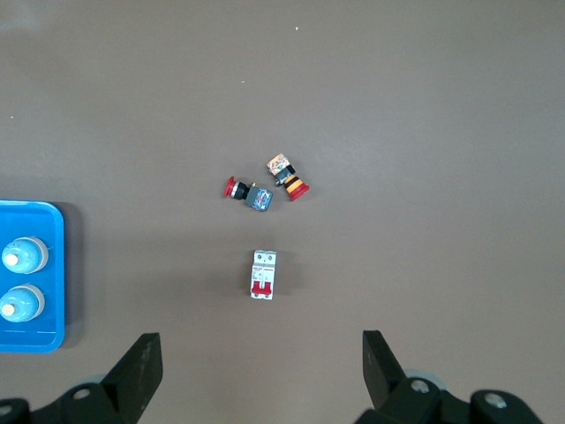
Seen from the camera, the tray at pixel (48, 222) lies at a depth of 23.4in.
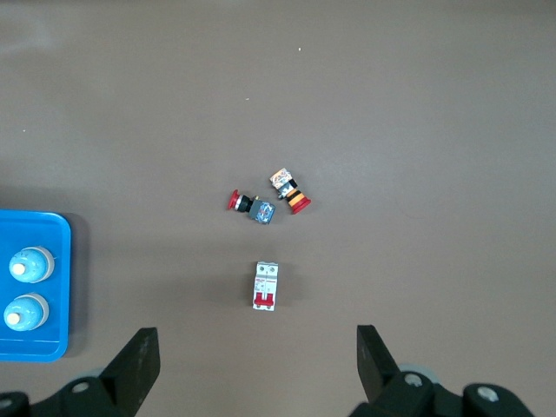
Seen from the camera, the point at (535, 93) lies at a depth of 23.4in.
